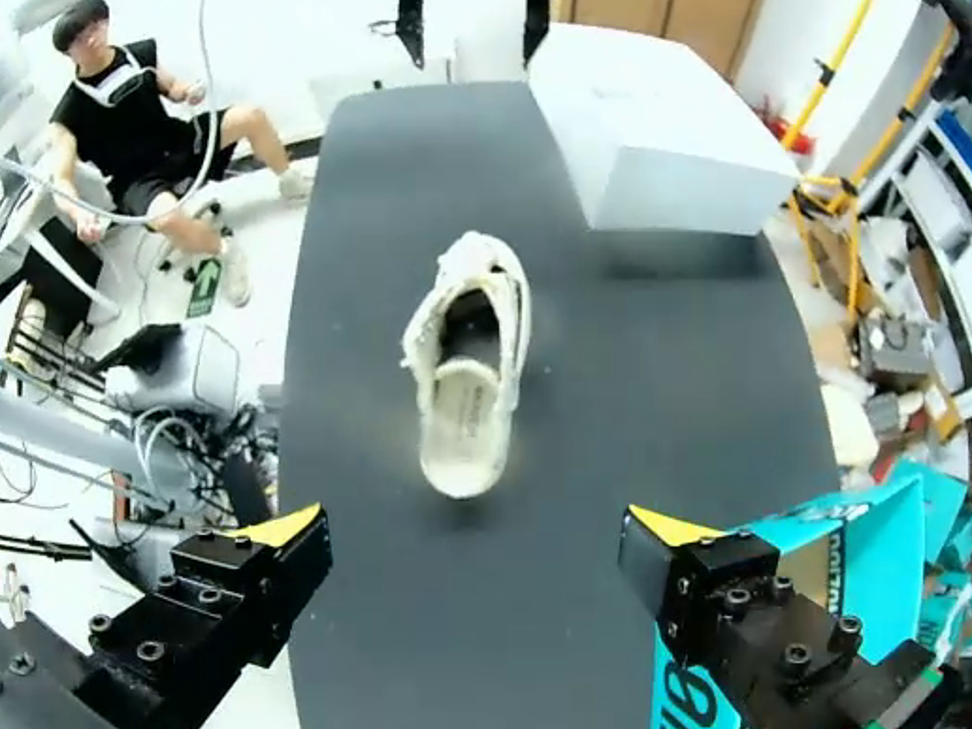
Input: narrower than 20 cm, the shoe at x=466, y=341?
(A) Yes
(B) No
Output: A
